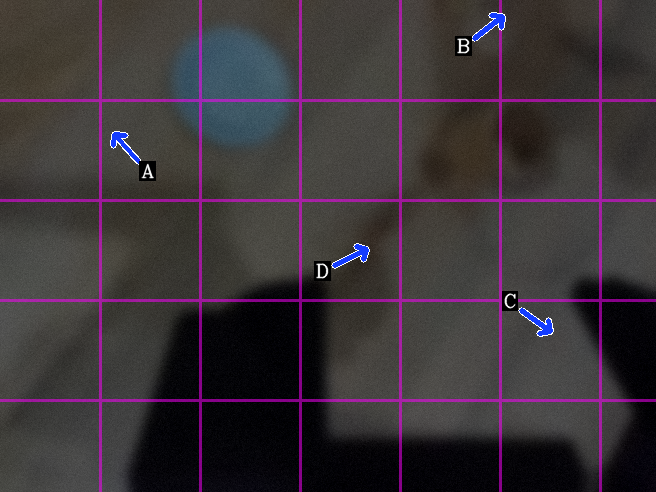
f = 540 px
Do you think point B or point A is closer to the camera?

The closer one is point A.

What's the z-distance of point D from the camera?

Roughly 40.5 cm.

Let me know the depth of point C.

Its depth is about 45.8 cm.

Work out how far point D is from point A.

Around 19.1 cm.

